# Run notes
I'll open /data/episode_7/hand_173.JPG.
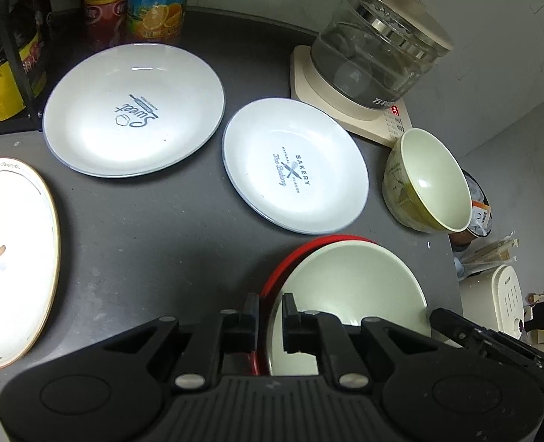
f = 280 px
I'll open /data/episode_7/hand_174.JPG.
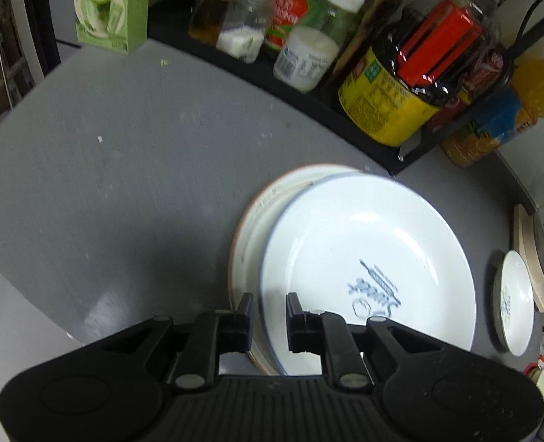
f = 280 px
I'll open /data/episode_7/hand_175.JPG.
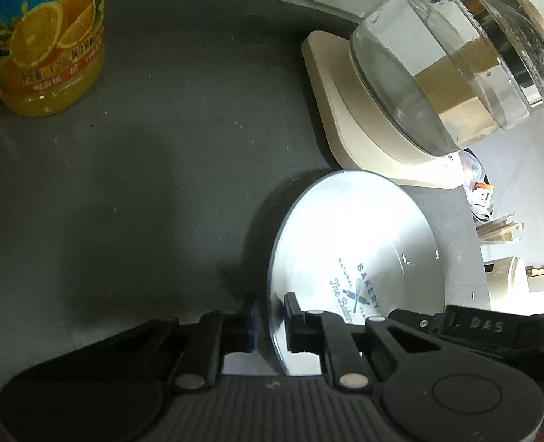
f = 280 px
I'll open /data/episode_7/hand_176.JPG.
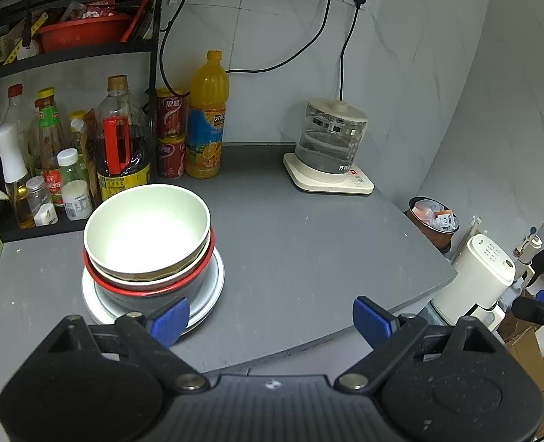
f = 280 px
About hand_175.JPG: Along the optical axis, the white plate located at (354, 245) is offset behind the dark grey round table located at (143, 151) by 4 cm.
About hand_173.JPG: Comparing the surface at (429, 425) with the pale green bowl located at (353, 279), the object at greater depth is the pale green bowl located at (353, 279).
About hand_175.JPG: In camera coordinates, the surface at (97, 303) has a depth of 12 cm.
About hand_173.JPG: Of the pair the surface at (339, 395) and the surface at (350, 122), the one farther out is the surface at (350, 122).
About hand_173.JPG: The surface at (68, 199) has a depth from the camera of 22 cm.
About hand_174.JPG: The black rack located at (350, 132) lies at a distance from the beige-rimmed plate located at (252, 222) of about 17 cm.
